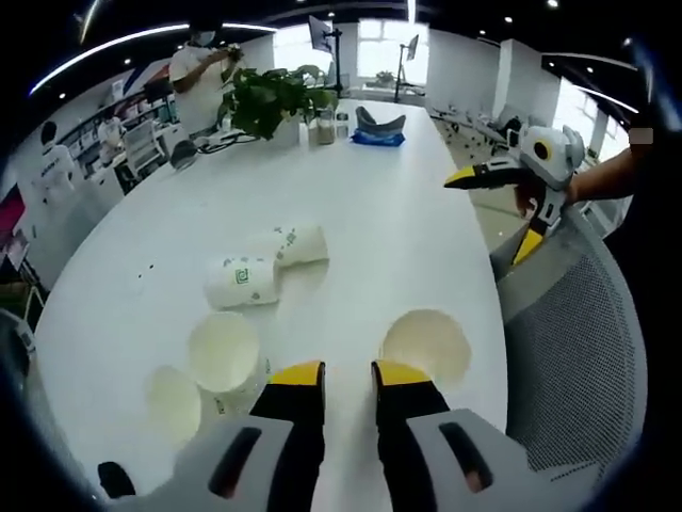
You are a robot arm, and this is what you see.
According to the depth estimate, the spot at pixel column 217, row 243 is 37 cm from the camera.
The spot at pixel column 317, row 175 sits 53 cm from the camera.
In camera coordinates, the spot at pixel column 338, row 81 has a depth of 166 cm.
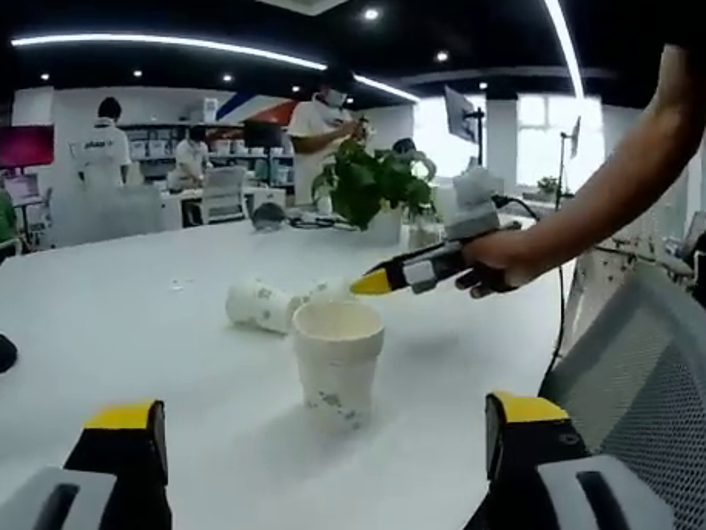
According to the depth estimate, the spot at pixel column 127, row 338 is 37 cm from the camera.
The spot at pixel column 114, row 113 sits 177 cm from the camera.
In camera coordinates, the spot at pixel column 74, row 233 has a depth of 80 cm.
